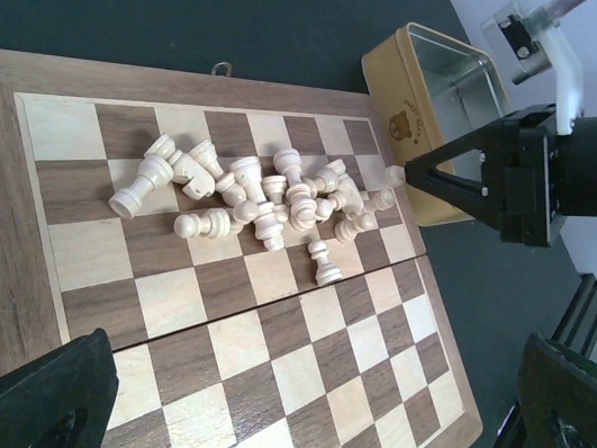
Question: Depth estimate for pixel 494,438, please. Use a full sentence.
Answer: Pixel 494,438 has a depth from the camera of 15.2 inches.

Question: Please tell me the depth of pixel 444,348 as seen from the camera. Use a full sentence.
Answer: Pixel 444,348 lies at roughly 13.3 inches from the camera.

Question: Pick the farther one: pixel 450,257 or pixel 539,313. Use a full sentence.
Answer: Checking pixel 450,257 against pixel 539,313, the farther from the camera turns out to be pixel 539,313.

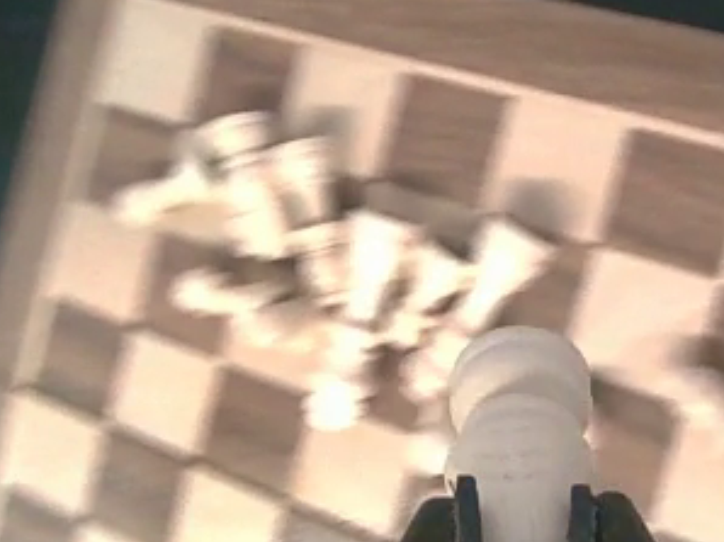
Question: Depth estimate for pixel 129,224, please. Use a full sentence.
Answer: Pixel 129,224 has a depth from the camera of 11.2 inches.

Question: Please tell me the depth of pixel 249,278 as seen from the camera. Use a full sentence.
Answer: Pixel 249,278 lies at roughly 10.5 inches from the camera.

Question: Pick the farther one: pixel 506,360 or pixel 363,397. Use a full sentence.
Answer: Checking pixel 506,360 against pixel 363,397, the farther from the camera turns out to be pixel 363,397.

